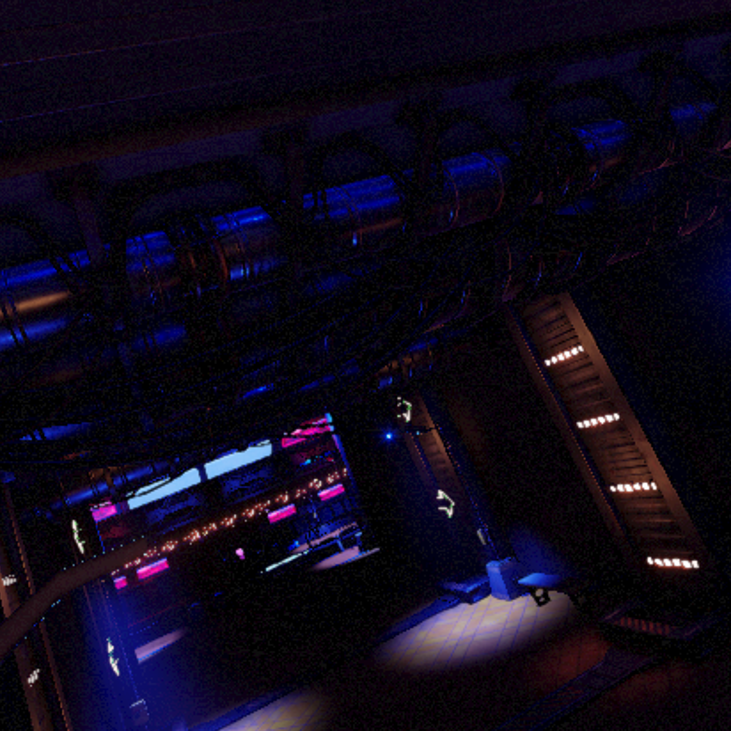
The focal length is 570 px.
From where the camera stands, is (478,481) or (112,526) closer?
(478,481)

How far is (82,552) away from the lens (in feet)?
58.2

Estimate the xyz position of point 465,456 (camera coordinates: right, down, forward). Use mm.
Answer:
(3415, 3206, 21297)

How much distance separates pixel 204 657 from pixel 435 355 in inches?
729

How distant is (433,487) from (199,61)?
20.4 m

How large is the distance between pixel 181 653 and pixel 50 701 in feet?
66.3

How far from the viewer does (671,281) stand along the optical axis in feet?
40.6

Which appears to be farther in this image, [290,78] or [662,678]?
[662,678]

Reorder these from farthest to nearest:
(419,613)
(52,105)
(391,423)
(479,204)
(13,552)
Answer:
(391,423) > (419,613) > (13,552) > (479,204) > (52,105)

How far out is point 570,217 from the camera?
27.0 feet

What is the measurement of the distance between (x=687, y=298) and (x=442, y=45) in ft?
29.5

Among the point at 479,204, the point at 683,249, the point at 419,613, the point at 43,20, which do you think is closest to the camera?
the point at 43,20

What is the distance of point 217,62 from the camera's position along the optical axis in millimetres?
4226

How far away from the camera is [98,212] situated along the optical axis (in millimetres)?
5168

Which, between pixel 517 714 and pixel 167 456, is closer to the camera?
pixel 167 456

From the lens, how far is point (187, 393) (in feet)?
19.7

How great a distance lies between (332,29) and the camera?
4475 millimetres

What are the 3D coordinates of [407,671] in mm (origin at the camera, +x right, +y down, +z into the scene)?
(1007, 8419, 16584)

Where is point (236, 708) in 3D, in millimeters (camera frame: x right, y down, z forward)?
(-4161, 10744, 18127)

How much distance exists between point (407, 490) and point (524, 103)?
74.1 feet

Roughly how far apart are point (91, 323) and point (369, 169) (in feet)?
12.4

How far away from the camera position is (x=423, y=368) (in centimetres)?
1738

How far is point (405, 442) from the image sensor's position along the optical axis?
2620 centimetres
